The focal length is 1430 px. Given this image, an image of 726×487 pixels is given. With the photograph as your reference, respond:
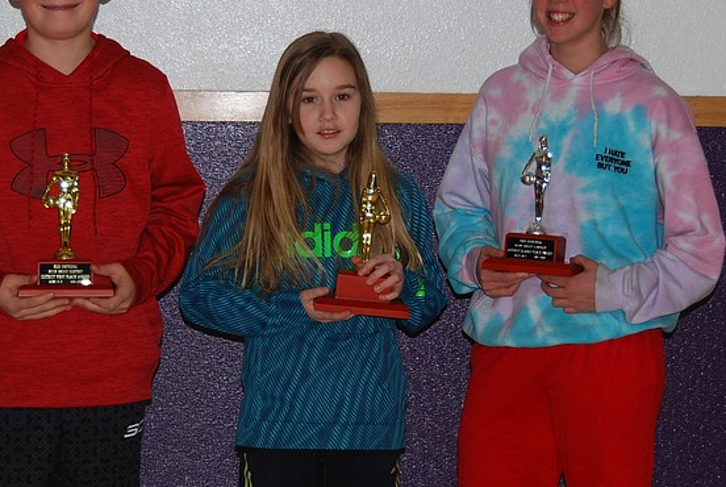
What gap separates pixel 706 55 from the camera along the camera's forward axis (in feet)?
11.1

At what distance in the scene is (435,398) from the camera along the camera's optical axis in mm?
3382

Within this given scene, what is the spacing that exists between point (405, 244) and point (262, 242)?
28 cm

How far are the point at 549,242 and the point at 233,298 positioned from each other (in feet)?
2.03

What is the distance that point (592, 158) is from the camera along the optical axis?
2857mm

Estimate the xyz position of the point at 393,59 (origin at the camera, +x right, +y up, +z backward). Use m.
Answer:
(0.07, 0.42, -3.31)

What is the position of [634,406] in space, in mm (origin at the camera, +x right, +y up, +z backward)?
(530, -318, -2836)

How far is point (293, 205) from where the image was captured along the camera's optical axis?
9.16ft

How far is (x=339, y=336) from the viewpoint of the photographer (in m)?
2.78

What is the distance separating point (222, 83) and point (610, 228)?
3.24 feet

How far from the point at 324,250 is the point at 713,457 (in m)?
1.21

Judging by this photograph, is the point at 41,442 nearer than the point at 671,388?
Yes

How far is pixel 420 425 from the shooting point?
3.38 metres

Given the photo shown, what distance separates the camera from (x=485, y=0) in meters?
3.32

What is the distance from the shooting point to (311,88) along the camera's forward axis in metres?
2.82

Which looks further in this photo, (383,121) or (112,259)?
(383,121)

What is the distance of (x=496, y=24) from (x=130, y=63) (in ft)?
2.97

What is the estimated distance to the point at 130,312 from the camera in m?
2.80

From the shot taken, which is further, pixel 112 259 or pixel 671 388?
pixel 671 388

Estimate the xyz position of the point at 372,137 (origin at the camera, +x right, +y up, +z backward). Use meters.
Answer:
(0.02, 0.21, -2.86)

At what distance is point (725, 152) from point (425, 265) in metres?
0.91
